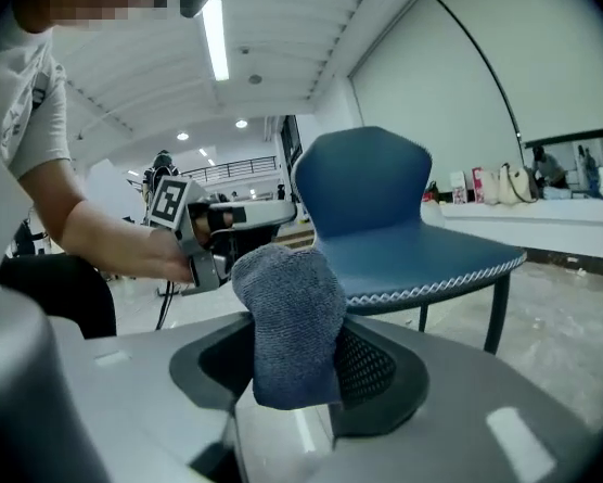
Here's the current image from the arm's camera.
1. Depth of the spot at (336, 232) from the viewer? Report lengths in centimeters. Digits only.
54.1
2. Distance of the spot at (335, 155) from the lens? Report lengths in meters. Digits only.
0.536
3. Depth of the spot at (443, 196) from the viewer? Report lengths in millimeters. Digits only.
1314
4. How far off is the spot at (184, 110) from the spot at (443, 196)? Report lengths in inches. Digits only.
170.0
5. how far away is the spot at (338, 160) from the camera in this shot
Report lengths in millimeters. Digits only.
531
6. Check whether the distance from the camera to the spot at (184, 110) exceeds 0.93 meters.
yes
